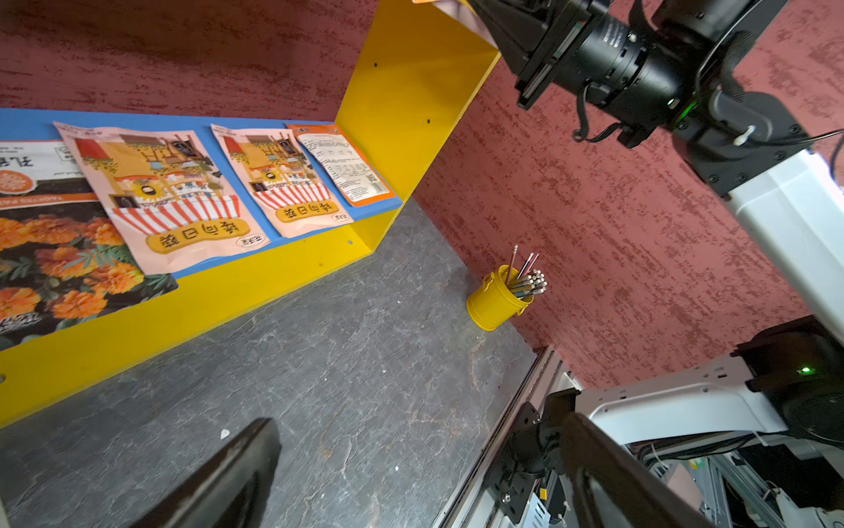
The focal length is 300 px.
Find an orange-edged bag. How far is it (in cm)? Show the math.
Pixel: (356, 178)
Opposite edges: (311, 125), (375, 202)
Span in the image = √((375 - 311)² + (202 - 125)²) = 100 px
Physical span ≈ 17.0 cm
Distance from the camera = focal length × physical span / span in the image = 300 × 17.0 / 100 = 51.0 cm
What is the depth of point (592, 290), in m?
0.681
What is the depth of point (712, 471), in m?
0.829
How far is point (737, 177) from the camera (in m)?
0.233
